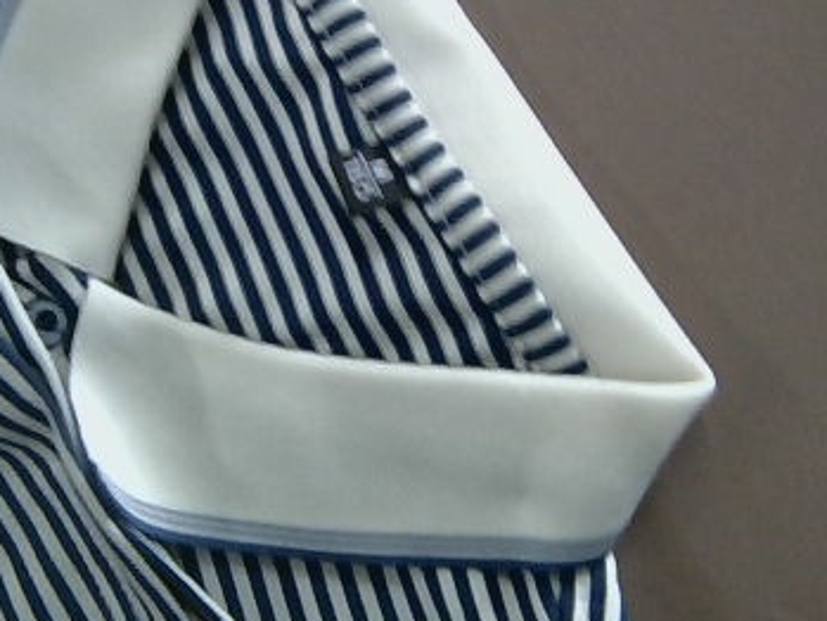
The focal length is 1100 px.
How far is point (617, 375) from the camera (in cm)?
21.8
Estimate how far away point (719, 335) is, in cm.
22.5
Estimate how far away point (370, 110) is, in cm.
23.2
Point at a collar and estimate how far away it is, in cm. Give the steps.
Location: (226, 439)
Endpoints: (71, 368), (505, 79)
Size in pixels = sqrt((505 - 71)^2 + (368 - 79)^2) = 521 px
True size: about 11.0 cm
Depth = focal length * true size / size in pixels = 1100 * 11.0 / 521 = 23.2 cm
